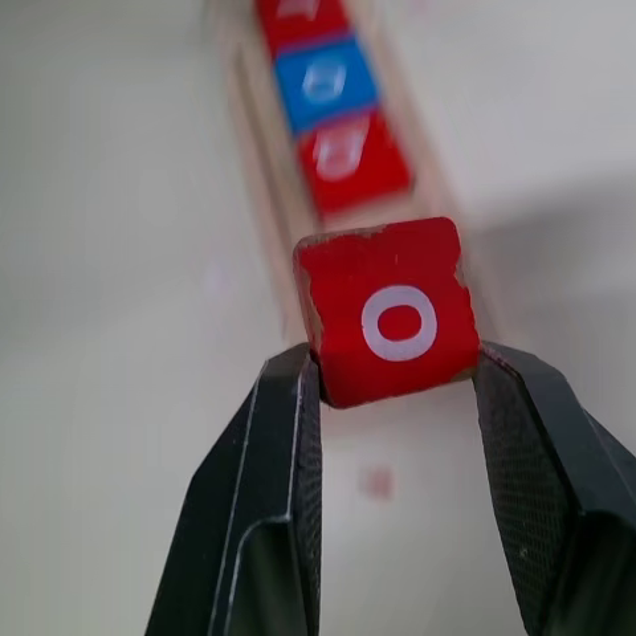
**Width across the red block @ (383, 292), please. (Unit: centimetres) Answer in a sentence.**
The width across the red block @ (383, 292) works out to 3 centimetres.

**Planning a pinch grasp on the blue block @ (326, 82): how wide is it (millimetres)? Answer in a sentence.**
The blue block @ (326, 82) is roughly 32 millimetres across.

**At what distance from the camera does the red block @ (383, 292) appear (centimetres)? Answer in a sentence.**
The red block @ (383, 292) is at a depth of 10 centimetres.

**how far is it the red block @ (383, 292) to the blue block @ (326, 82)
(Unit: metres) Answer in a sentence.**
The segment joining the red block @ (383, 292) and the blue block @ (326, 82) has a length of 0.11 metres.

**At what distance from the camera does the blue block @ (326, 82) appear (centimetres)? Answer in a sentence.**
The blue block @ (326, 82) lies at roughly 18 centimetres from the camera.

